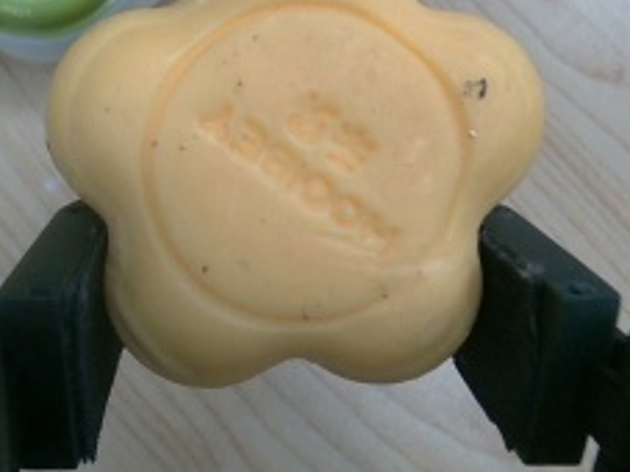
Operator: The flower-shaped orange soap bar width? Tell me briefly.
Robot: The real-world width of the flower-shaped orange soap bar is close to 5.8 cm.
